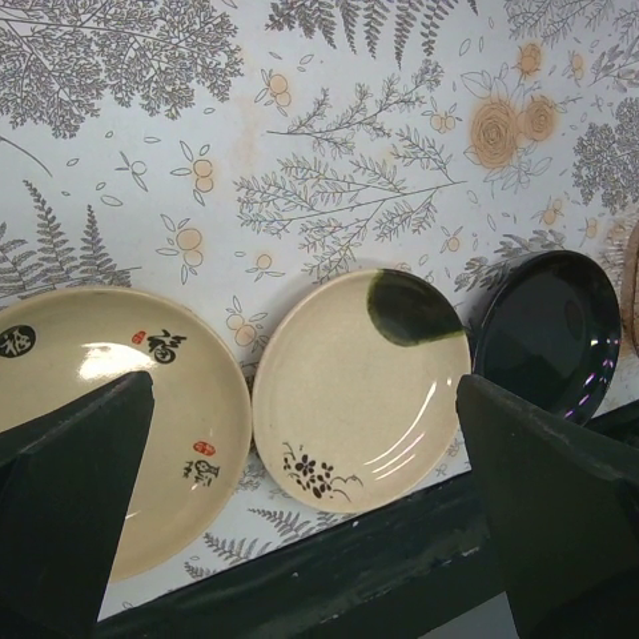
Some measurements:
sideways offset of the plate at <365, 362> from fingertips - 3.6 centimetres to the right
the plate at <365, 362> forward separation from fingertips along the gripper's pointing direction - 10.8 centimetres
